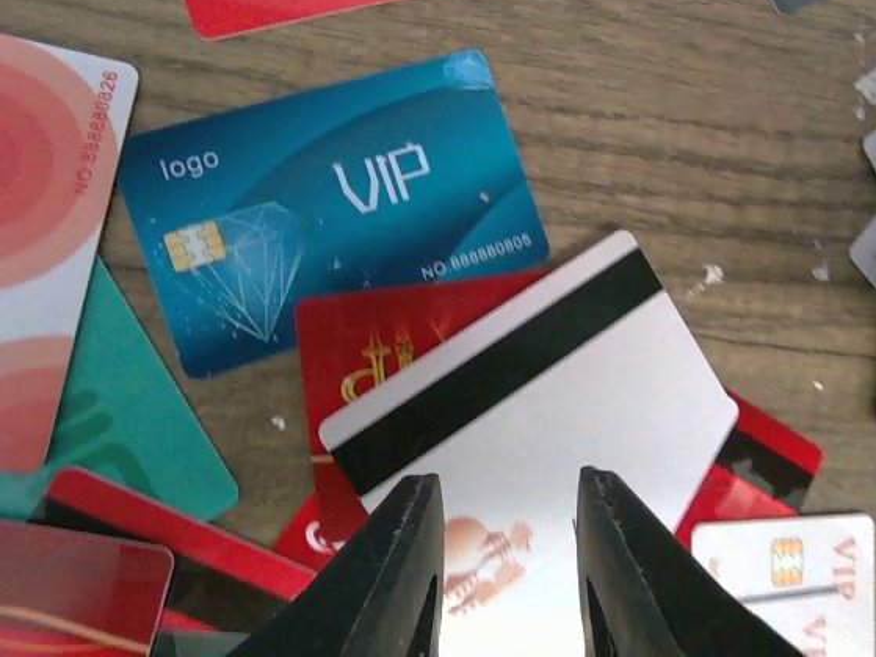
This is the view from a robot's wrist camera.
Suppose the white VIP card at x=586, y=373 is dragged straight away from the blue VIP card at x=384, y=179. Which way does it move in the camera's view, left or right?
Right.

Someone sees this photo directly on a screen. Which half, left or right, should they look at to find the white VIP card at x=586, y=373?
Right.

